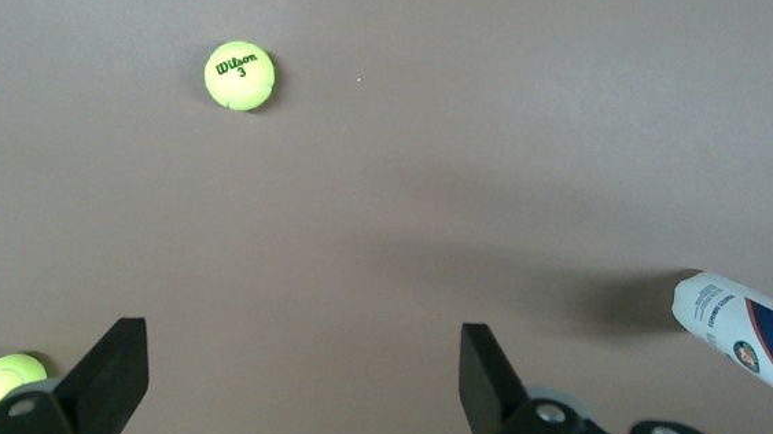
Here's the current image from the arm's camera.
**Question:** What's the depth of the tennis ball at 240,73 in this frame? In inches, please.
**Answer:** 20.1 in.

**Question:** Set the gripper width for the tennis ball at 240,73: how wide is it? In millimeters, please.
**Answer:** 67 mm.

